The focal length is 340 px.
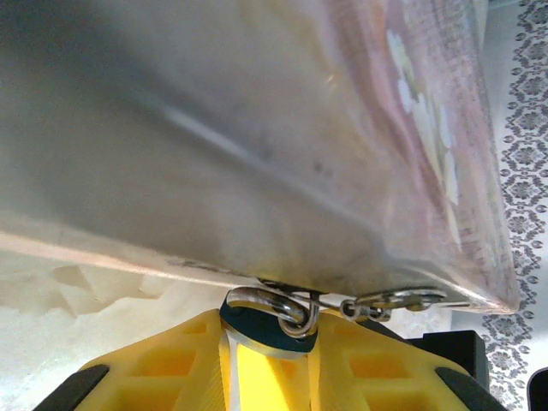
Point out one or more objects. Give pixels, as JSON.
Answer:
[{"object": "blue-teal padlock", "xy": [257, 331]}, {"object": "pink tin", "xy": [283, 145]}]

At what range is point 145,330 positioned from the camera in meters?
0.149

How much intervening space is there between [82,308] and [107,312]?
1.0 centimetres

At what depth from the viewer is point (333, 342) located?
0.074 metres

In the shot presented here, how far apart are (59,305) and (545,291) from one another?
2.246 feet

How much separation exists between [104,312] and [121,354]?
7.6 cm

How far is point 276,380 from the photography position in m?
0.097

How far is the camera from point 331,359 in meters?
0.067

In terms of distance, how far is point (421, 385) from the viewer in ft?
0.192

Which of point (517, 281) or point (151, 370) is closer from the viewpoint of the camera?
point (151, 370)

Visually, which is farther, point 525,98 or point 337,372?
point 525,98

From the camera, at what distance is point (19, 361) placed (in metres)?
0.114

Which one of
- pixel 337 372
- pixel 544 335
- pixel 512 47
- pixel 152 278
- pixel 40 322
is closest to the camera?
pixel 337 372

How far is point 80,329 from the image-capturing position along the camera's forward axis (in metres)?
0.128

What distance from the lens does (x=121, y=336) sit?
141 millimetres

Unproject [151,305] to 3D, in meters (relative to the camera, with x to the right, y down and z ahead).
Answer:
(-0.052, 0.043, 0.150)

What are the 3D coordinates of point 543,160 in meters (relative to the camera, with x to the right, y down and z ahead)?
(0.459, -0.080, 0.556)

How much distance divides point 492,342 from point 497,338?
11 mm
